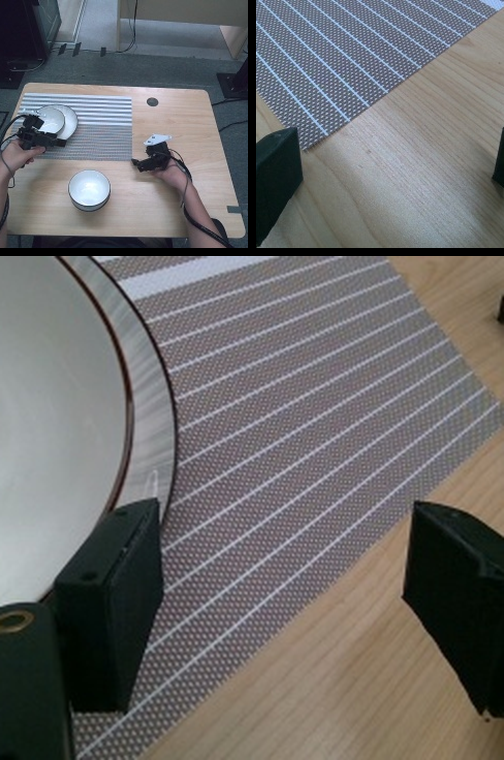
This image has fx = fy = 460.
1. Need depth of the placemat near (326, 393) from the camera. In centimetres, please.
23.1 cm
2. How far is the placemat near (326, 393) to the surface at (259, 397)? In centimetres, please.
3.9 cm
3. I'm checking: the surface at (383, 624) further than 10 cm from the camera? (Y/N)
Y
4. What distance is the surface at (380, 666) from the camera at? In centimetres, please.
19.2 cm
